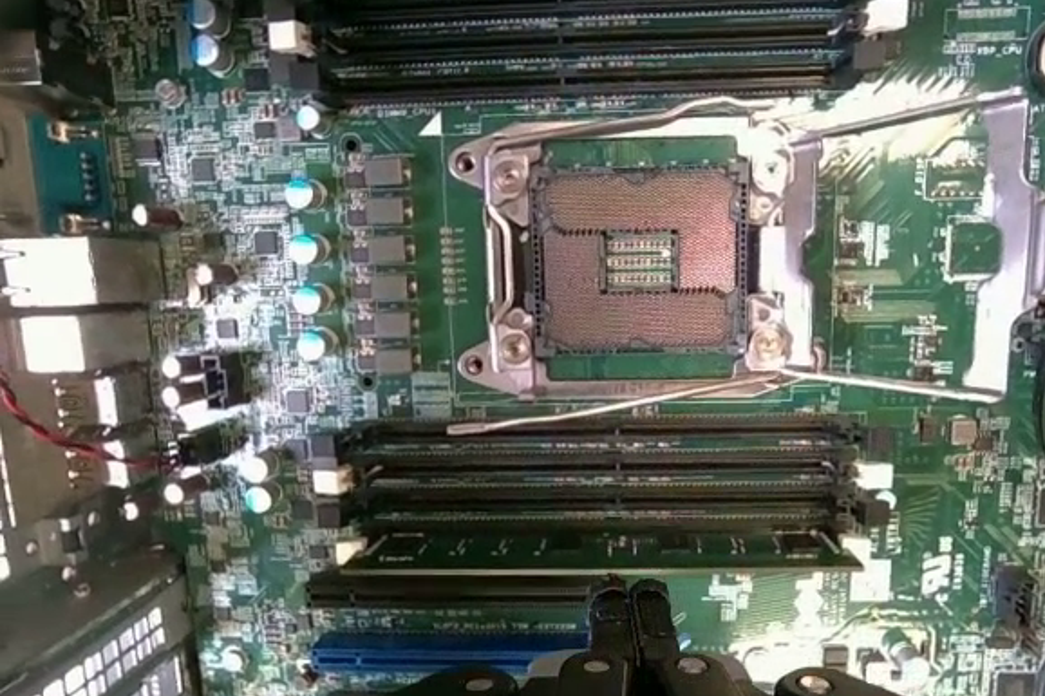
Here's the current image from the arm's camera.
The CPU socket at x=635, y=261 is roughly 0.06 m across.
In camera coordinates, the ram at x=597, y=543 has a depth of 0.20 m.
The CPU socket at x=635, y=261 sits 0.20 m from the camera.
